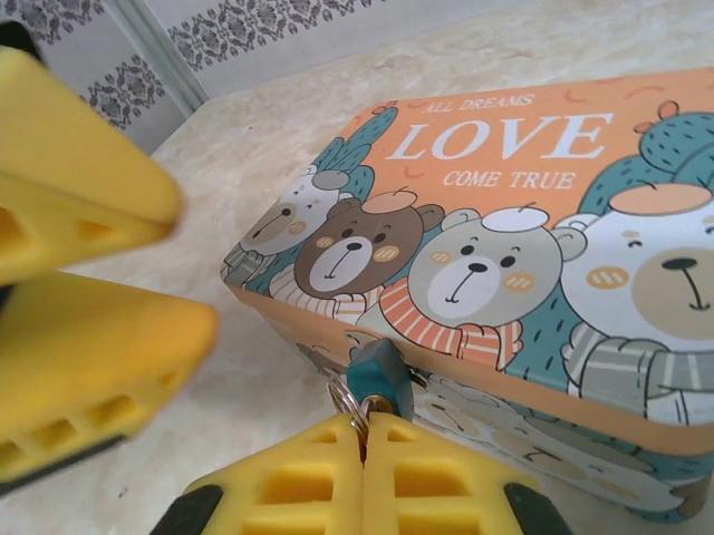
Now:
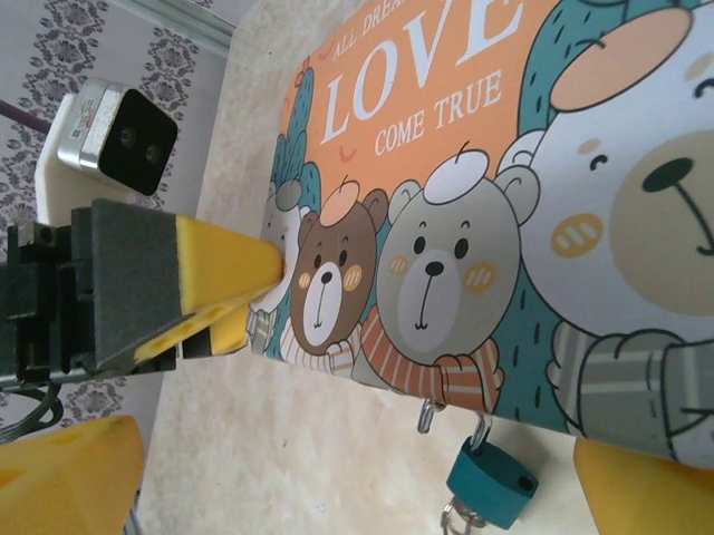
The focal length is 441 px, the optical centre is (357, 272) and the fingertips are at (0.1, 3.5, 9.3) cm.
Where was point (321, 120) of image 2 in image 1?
[393, 144]
